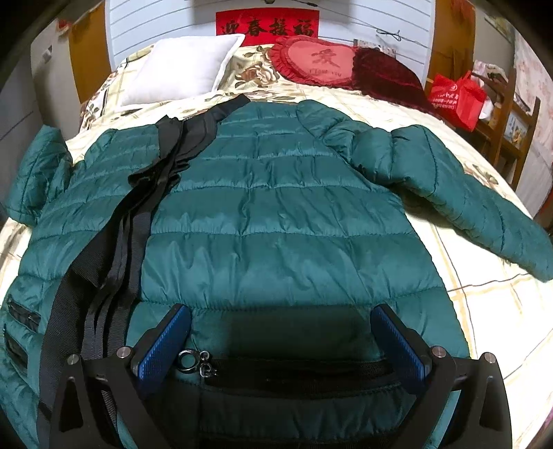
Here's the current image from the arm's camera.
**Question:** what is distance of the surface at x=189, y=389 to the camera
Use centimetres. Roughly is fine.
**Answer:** ~7 centimetres

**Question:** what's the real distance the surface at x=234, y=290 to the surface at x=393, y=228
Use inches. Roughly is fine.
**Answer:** ~4 inches

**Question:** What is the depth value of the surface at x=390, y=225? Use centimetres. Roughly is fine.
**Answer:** ~13 centimetres

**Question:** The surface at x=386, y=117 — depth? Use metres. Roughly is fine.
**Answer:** ~0.38 metres

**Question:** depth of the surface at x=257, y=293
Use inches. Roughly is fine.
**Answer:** ~4 inches

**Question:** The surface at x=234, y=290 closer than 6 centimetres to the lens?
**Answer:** no

